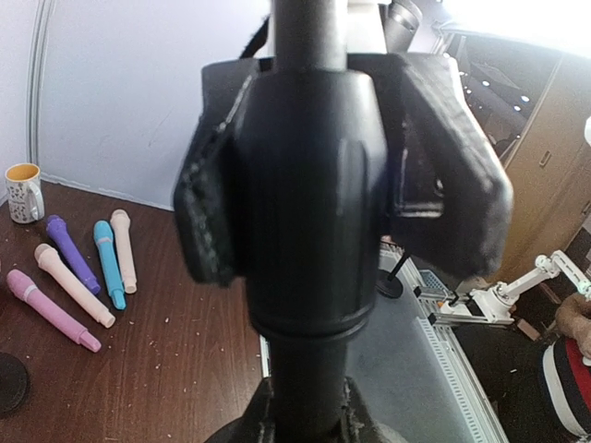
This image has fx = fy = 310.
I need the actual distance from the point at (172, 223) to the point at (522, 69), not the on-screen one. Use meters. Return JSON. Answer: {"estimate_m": 3.391}
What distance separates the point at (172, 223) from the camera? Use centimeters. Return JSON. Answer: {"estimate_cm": 76.2}
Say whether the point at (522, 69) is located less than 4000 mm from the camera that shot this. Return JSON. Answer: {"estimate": true}
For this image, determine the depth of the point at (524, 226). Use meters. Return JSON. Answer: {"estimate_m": 2.318}
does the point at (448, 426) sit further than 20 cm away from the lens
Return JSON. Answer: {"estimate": true}
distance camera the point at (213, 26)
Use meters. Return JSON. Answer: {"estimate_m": 0.610}
